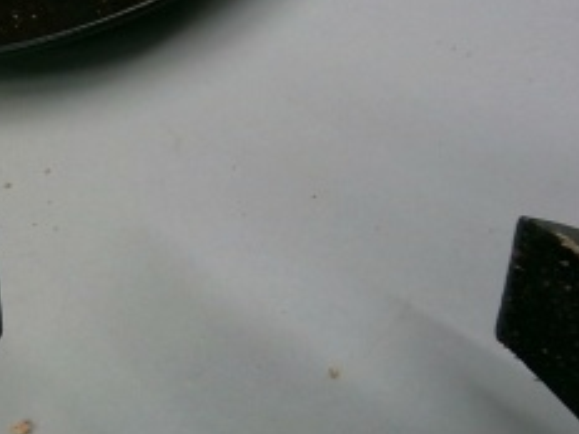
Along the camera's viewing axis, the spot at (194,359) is 11.9 centimeters out.
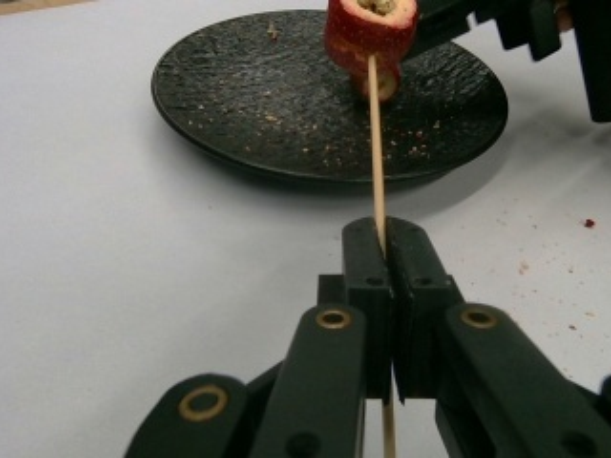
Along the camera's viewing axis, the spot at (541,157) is 23.5 centimeters out.
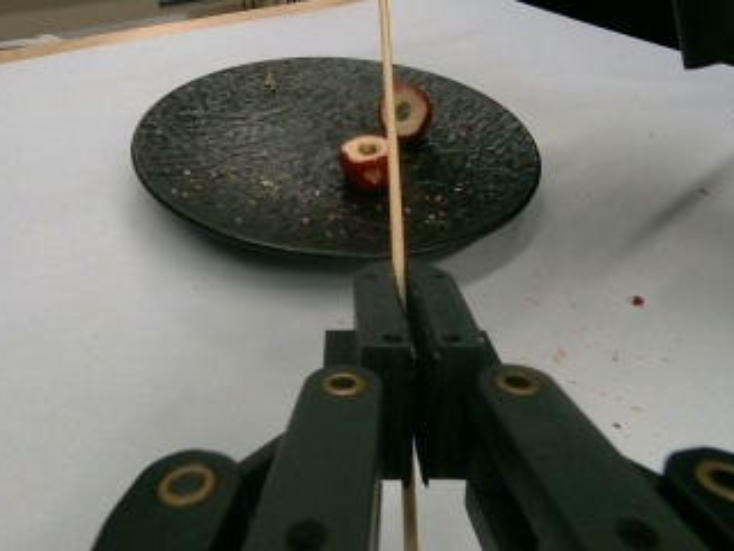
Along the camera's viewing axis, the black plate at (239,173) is 24.5 centimeters out.
